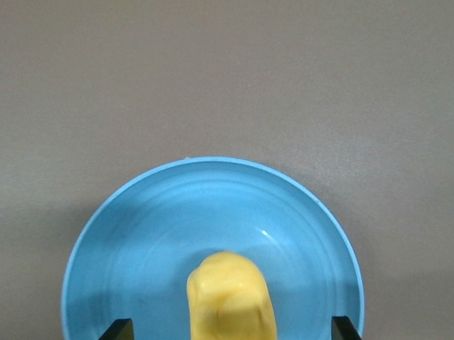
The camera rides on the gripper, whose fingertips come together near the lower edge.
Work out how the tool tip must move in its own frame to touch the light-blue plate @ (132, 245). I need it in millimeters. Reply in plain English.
73 millimeters to the left, 23 millimeters up and 70 millimeters forward in the hand's frame.

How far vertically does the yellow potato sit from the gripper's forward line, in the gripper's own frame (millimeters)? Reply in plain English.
Move 17 millimeters down.

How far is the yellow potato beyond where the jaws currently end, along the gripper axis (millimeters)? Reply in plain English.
Estimated 20 millimeters.

